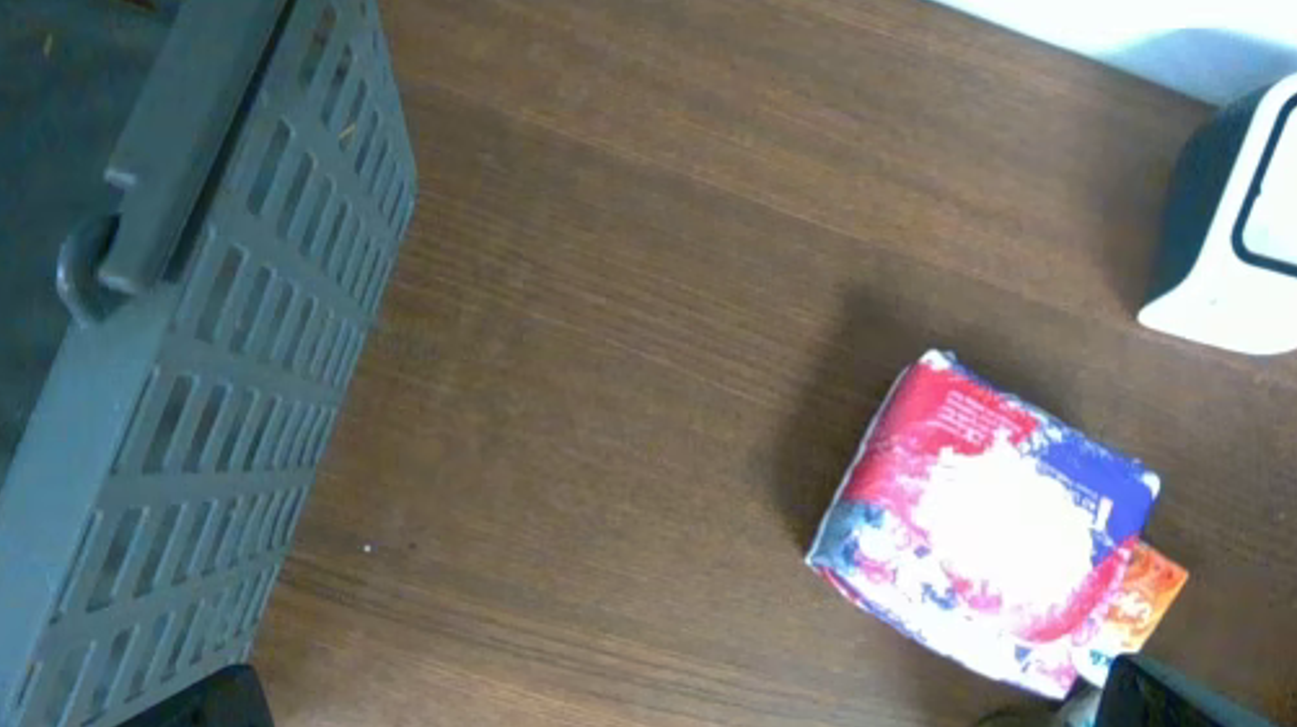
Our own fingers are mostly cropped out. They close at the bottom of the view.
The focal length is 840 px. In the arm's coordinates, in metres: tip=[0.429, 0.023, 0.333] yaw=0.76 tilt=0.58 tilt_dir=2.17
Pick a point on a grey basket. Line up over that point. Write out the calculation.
Grey basket: at (94, 448)
Spot straight below the gripper: (622, 553)
Offset right in the image ~ -0.124 m
Offset up in the image ~ 0.035 m
Image right, in the arm's axes = (cos(yaw), sin(yaw)) = (cos(0.76), sin(0.76)) = (0.725, 0.689)
Image up, in the arm's axes = (-sin(yaw), cos(yaw)) = (-0.689, 0.725)
Move = offset right * image right + offset up * image up = -0.124 * (0.725, 0.689) + 0.035 * (-0.689, 0.725) = (-0.114, -0.060) m
New position = tip + move = (0.429, 0.023) + (-0.114, -0.060) = (0.315, -0.037) m
Length of the move = sqrt((-0.114)**2 + (-0.060)**2) = 0.129 m
Lined up before the move (within 0.02 m)? 0.129 >= 0.02, so no
